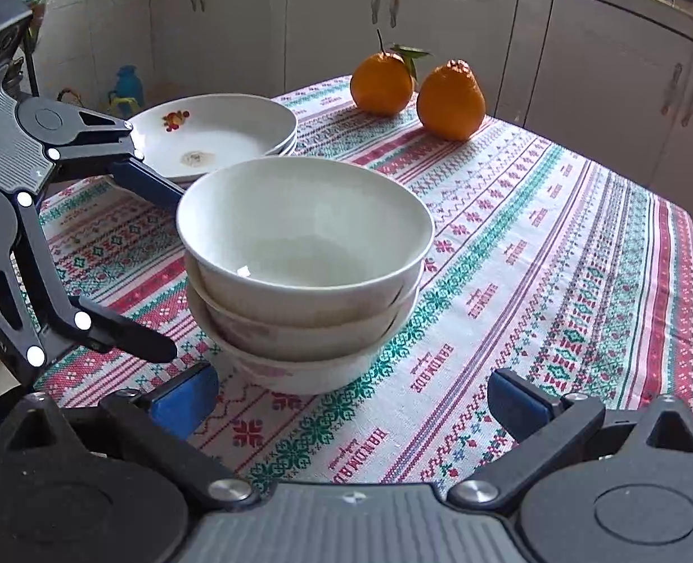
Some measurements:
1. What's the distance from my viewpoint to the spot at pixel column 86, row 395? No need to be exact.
0.20 m
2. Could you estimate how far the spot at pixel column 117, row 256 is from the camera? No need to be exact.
0.28 m
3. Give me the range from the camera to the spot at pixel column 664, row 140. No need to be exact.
0.79 m
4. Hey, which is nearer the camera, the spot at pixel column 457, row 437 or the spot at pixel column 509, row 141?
the spot at pixel column 457, row 437
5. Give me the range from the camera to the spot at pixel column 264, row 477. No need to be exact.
0.18 m
